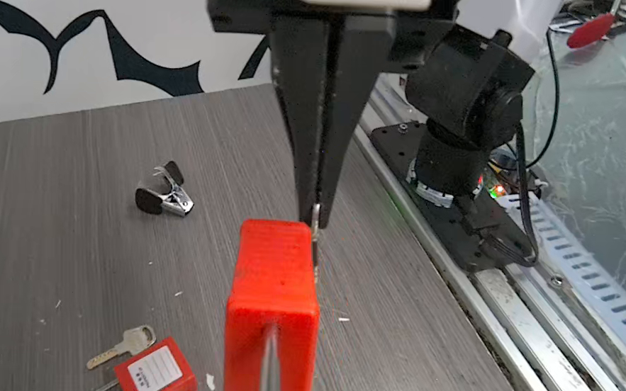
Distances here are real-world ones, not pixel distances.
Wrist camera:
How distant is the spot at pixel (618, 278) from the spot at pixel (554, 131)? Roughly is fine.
194 millimetres
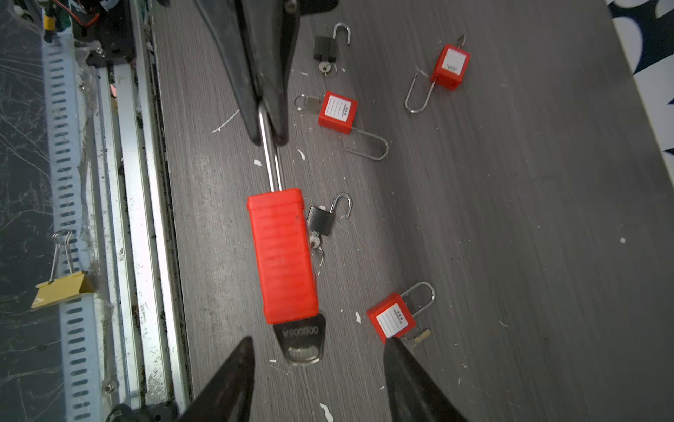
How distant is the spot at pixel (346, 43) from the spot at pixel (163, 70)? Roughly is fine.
263 millimetres
